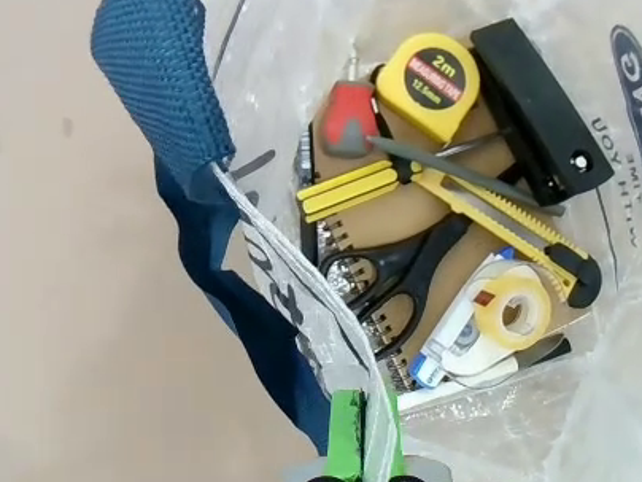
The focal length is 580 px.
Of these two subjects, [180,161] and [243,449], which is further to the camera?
[243,449]

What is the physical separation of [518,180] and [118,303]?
288 millimetres

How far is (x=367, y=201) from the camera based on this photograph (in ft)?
1.24

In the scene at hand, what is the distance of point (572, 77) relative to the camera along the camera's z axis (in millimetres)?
371

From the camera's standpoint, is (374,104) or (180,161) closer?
(180,161)

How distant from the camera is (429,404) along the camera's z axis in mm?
389

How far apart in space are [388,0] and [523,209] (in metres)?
0.17

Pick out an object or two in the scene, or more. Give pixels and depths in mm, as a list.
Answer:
- tape roll [518,314]: 387 mm
- black block [534,110]: 344 mm
- yellow knife [518,229]: 386 mm
- yellow tape measure [431,81]: 367 mm

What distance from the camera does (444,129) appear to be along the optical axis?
371 mm

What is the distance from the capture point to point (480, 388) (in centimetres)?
38.9

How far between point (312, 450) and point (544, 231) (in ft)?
0.74

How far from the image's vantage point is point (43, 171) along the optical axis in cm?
36.2

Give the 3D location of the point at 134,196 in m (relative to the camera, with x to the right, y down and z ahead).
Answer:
(-0.124, -0.031, 0.367)

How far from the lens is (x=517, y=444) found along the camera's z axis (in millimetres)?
394

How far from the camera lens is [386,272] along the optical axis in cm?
38.4

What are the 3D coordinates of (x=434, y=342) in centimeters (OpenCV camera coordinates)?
(7.7, 6.9, 38.4)

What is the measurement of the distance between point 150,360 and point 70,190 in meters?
0.13
